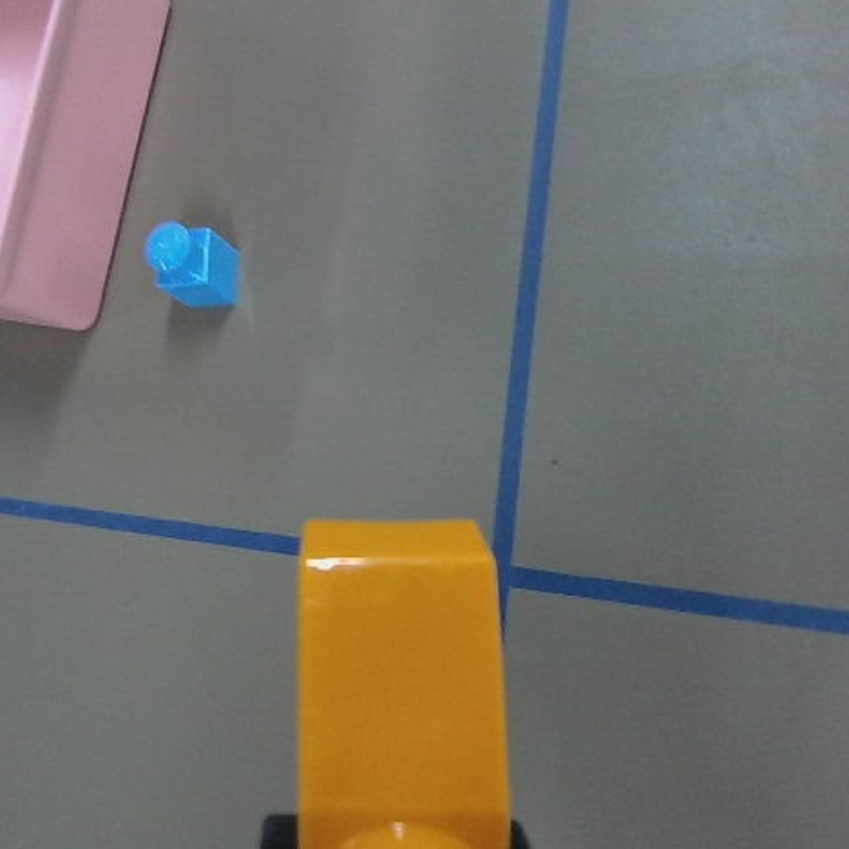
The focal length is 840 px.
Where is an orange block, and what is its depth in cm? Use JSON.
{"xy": [400, 659], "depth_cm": 13.1}
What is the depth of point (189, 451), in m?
0.473
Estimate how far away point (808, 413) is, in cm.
37.2
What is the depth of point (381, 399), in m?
0.440
